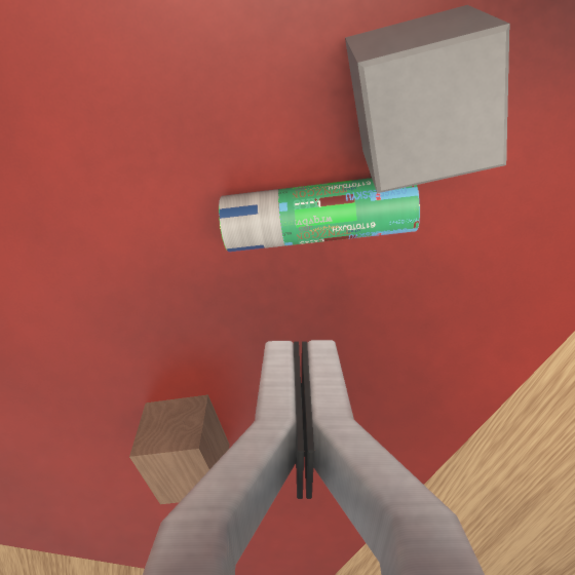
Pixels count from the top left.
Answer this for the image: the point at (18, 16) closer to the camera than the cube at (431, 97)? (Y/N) N
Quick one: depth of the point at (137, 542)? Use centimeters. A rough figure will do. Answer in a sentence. From the lens, the point at (137, 542) is about 35 cm away.
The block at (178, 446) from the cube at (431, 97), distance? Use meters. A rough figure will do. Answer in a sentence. The actual distance between the block at (178, 446) and the cube at (431, 97) is close to 0.19 m.
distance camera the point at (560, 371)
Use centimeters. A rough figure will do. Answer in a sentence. The point at (560, 371) lies at roughly 24 cm from the camera.
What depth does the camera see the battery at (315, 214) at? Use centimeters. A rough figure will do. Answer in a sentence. The battery at (315, 214) is at a depth of 17 cm.
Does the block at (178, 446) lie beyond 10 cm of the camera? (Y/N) Y
